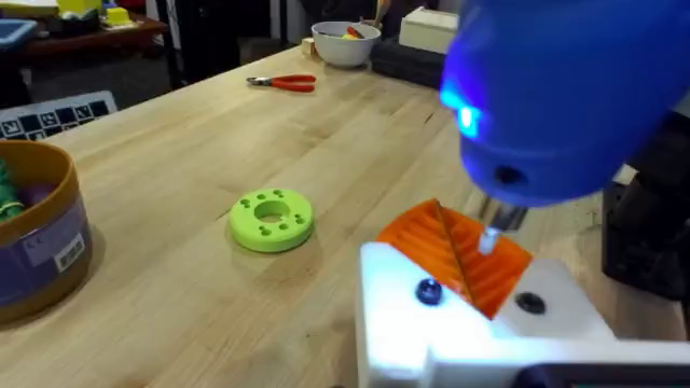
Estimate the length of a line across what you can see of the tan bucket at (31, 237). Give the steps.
Real size ≈ 14.3 cm
Opposite edges: (46, 143), (46, 307)
Size in pixels = 307 − 143 = 164 px
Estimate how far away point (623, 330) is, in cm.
35.0
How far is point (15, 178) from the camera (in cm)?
36.3
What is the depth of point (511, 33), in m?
0.064
